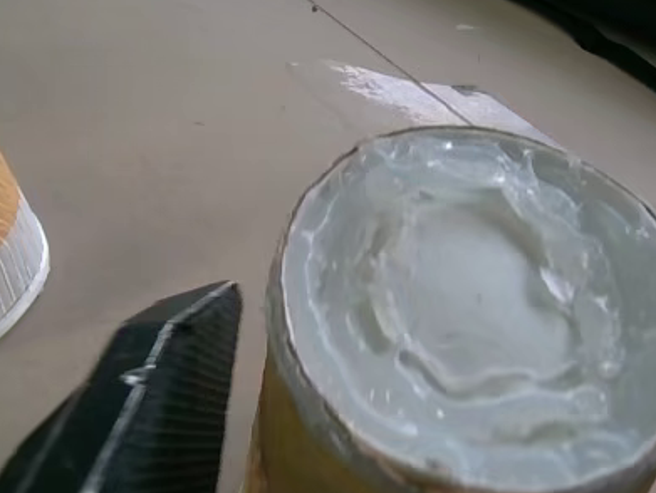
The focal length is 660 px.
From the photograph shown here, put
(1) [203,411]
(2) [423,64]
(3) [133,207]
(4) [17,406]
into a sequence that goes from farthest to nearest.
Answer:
(2) [423,64], (3) [133,207], (4) [17,406], (1) [203,411]

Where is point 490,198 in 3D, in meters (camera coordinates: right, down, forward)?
(0.020, -0.006, 0.078)

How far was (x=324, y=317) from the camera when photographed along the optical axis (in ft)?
0.23

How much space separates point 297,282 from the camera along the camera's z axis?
71 mm

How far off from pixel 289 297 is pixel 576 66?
23.7cm

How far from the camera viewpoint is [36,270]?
17.1 cm

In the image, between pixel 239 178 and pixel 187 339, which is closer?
pixel 187 339

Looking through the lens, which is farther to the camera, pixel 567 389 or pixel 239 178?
pixel 239 178

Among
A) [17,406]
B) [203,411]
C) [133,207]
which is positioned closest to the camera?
[203,411]

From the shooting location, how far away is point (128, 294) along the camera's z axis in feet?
0.57

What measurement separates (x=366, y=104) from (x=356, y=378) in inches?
7.25

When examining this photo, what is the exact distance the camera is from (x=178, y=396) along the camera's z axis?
3.03 inches

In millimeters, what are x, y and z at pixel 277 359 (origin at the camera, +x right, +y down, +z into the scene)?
(-5, 12, 69)

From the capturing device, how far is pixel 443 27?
0.28 meters

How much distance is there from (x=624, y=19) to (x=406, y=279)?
24.0cm

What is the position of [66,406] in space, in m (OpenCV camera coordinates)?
(-0.026, 0.016, 0.068)

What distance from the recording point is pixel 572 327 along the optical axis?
0.07 meters

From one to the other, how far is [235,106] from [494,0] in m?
0.14

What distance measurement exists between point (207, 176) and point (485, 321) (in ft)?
0.49

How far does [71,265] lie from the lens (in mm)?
178

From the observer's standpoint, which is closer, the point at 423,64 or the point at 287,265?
the point at 287,265

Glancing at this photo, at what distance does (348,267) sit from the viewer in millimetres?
73

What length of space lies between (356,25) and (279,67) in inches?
1.87
